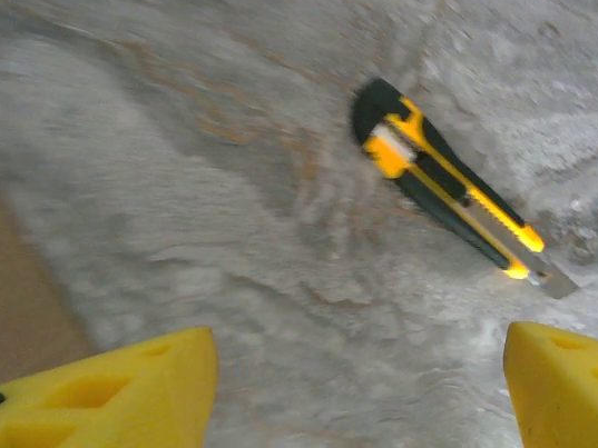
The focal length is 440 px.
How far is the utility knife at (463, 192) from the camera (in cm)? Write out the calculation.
Physical span: about 3.4 cm
Endpoints: (436, 220), (479, 178)
Apparent span = sqrt((479 - 436)^2 + (220 - 178)^2) = 60 px
Depth = focal length * physical span / apparent span = 440 * 3.4 / 60 = 24.9 cm
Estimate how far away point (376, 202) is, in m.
0.251
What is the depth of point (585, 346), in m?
0.075
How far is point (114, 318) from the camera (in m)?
0.219
